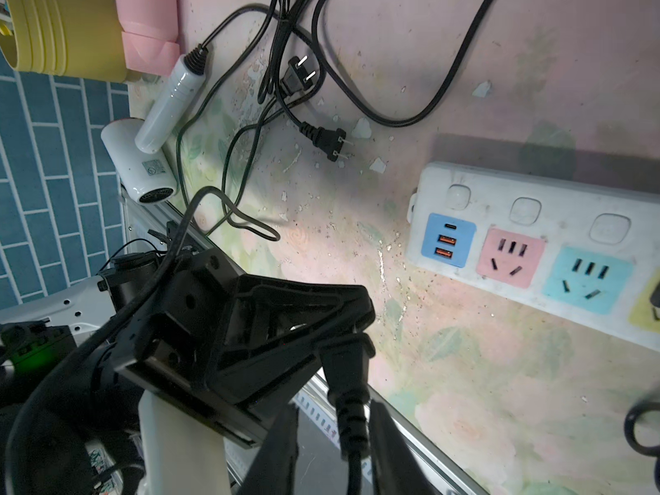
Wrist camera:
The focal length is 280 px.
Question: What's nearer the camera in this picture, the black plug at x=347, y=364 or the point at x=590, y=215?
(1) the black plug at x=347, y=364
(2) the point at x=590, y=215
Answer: (1)

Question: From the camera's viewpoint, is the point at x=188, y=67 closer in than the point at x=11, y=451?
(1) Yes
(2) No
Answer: (2)

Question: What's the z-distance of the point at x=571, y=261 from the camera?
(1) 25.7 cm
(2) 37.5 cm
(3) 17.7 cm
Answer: (3)

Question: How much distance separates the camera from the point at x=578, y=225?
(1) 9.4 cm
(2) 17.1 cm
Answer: (2)

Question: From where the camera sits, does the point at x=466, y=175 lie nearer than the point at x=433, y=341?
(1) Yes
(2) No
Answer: (1)

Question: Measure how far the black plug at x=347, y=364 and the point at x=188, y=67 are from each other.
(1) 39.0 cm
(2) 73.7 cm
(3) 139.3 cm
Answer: (1)

